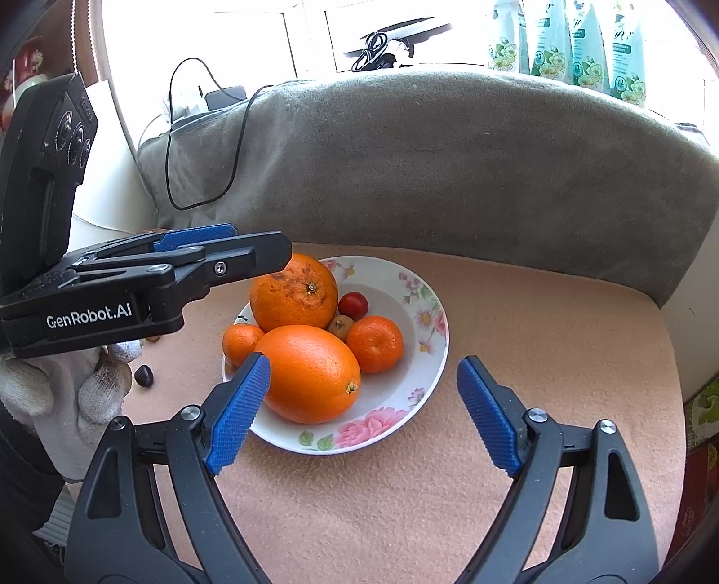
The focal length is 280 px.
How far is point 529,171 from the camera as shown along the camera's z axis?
174mm

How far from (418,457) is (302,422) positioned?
7.9 cm

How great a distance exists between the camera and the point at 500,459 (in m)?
0.064

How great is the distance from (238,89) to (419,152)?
0.324 meters

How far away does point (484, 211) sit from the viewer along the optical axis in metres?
0.216

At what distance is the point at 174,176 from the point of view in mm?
324

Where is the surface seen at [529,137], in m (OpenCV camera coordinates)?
(0.123, -0.108, 0.156)

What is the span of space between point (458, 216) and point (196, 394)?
29.0cm

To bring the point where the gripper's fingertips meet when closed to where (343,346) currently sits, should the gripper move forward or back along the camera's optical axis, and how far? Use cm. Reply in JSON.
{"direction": "forward", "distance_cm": 3.9}

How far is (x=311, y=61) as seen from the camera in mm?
765

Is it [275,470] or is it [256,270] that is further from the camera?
[275,470]

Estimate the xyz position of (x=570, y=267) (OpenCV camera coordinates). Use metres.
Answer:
(0.205, -0.016, 0.215)

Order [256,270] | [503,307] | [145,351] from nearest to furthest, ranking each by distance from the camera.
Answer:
[256,270] < [503,307] < [145,351]

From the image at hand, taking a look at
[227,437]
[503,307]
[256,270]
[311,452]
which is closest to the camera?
[227,437]

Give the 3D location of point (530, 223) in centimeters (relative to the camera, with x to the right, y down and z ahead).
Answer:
(14.8, -5.2, 20.5)

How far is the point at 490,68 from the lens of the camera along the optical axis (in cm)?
25.8

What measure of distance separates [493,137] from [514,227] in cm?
8.3

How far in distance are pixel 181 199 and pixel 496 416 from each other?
1.567ft

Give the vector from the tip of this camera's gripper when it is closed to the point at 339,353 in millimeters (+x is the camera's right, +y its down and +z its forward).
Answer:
(-14, 5, 30)

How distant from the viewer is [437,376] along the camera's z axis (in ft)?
0.530

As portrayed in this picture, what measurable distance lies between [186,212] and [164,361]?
0.286 metres

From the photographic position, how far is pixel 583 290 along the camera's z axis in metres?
0.207

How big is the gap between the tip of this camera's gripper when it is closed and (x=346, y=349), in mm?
38

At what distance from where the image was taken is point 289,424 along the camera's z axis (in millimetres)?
164

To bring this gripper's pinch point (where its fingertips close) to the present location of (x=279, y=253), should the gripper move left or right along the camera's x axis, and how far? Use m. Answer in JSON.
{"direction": "left", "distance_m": 0.039}

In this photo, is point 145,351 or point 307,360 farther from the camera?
point 145,351

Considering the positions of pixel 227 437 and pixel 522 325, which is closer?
pixel 227 437
